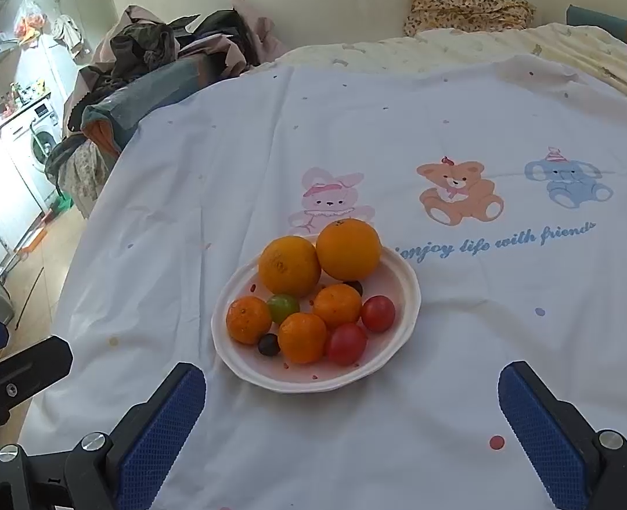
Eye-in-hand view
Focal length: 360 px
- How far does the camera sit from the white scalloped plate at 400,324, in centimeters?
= 29.3
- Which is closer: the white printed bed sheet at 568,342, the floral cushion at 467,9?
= white printed bed sheet
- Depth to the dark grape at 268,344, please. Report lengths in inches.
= 12.1
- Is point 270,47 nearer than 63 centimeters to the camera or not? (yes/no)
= no
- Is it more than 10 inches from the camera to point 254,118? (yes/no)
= yes
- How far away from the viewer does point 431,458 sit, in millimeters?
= 207
